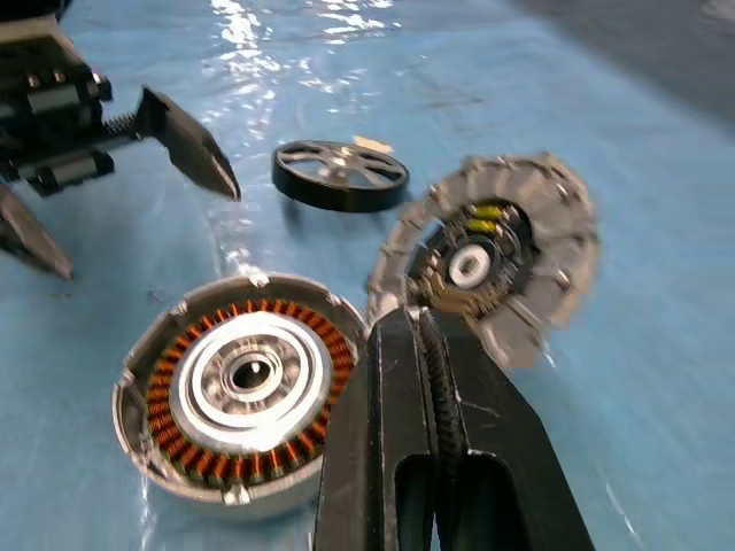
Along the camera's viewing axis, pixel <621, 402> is 20cm out.
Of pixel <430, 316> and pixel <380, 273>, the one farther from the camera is pixel <380, 273>.
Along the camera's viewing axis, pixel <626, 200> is 30cm out.
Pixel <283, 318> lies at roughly 19cm from the camera.
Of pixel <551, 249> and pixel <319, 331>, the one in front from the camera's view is pixel <551, 249>.
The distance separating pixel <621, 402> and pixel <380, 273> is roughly 12cm.
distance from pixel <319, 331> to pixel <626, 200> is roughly 23cm
